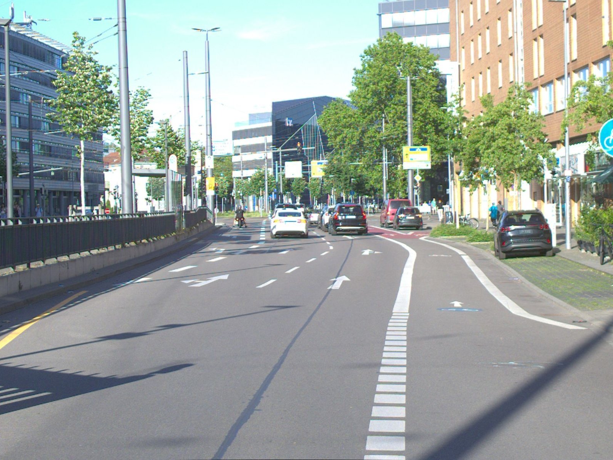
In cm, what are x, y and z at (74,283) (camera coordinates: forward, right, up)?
(2643, -469, -108)

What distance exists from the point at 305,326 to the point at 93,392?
7.20 m

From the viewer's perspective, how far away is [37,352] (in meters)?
14.4

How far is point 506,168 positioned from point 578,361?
147 feet

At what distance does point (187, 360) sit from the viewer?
13803 millimetres

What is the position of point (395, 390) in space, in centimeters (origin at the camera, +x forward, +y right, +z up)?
(1154, 78, -140)

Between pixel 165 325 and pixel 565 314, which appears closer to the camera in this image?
pixel 165 325

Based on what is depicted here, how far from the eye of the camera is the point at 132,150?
47.9 meters

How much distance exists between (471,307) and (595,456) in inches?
548

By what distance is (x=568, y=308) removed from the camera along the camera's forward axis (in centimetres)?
2254

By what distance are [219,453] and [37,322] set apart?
10.4 metres

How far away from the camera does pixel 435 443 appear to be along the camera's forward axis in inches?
346

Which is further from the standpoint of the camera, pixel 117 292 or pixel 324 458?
pixel 117 292

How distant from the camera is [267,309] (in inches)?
848

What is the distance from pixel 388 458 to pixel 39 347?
24.3ft

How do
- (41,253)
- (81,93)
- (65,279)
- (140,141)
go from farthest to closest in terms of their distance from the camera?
(140,141) → (81,93) → (65,279) → (41,253)

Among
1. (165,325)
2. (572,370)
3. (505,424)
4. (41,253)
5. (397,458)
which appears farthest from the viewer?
(41,253)

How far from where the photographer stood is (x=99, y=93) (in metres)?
36.1

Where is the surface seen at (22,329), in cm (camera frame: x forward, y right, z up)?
(1716, -374, -130)

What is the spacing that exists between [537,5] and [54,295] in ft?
194

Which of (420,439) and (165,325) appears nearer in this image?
(420,439)

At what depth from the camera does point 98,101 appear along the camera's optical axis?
35092 mm

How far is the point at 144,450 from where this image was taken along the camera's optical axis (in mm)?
8510
